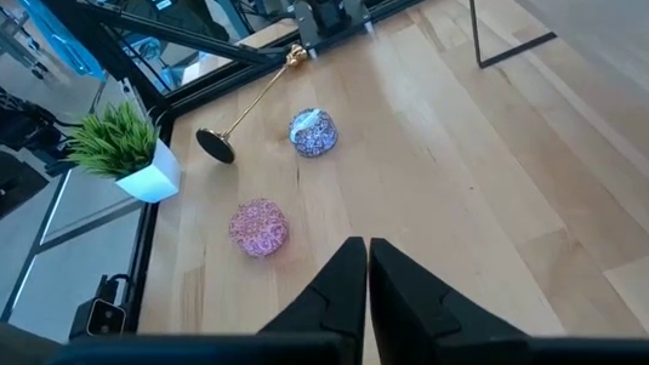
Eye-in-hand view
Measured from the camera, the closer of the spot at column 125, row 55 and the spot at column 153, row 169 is the spot at column 153, row 169.
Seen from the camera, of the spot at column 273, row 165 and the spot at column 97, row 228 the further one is the spot at column 97, row 228.
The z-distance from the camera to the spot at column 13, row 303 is 204 cm.
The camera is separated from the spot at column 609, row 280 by 30 cm.
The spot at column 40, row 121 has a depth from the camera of 76 cm.
